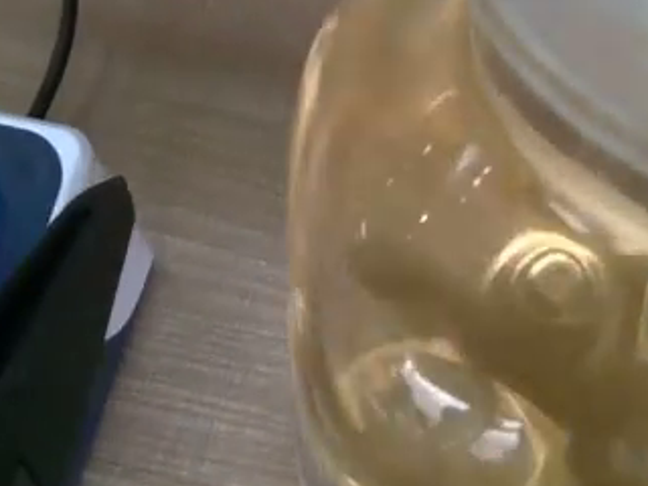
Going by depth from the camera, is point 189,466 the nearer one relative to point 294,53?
yep
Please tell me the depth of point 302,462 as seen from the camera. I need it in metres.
0.173
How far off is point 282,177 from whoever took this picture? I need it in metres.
0.204
